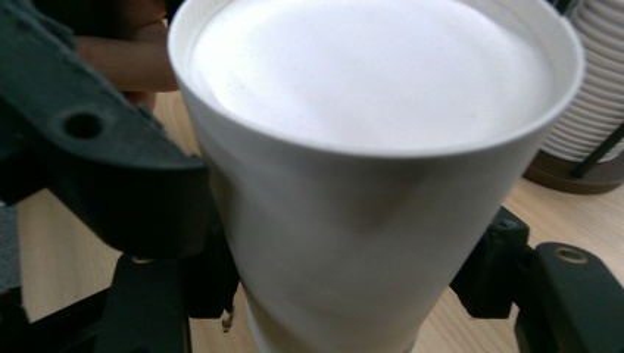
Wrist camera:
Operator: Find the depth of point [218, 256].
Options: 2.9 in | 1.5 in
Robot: 2.9 in
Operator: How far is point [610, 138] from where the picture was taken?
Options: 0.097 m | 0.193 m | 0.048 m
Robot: 0.193 m
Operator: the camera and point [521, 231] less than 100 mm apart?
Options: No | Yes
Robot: Yes
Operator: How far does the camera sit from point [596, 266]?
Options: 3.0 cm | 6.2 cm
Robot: 6.2 cm
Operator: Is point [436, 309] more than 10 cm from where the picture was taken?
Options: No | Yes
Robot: Yes
